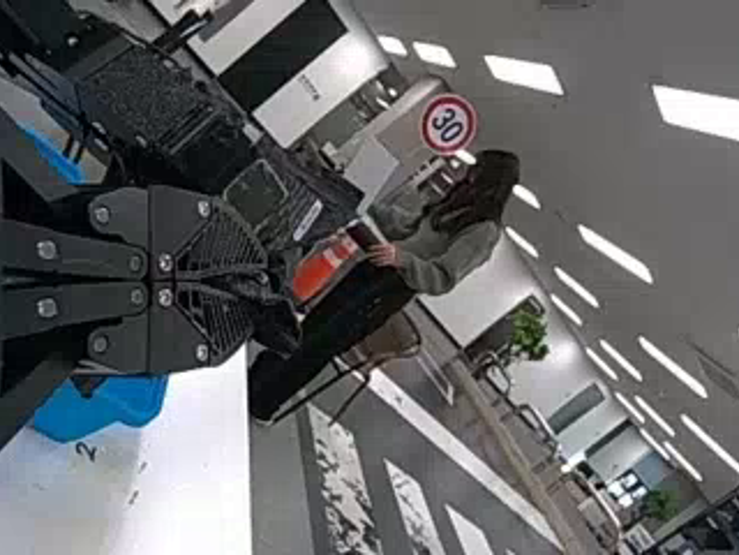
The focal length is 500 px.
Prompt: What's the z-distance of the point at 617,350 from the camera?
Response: Estimated at 6.845 m.

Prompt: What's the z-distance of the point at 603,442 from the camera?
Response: Estimated at 6.739 m.

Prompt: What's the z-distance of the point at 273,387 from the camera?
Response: Estimated at 2.176 m.

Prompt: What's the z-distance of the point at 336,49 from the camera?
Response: Estimated at 6.178 m.

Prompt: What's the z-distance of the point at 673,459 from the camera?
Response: Estimated at 6.518 m.

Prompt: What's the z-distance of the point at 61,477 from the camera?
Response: Estimated at 0.420 m.

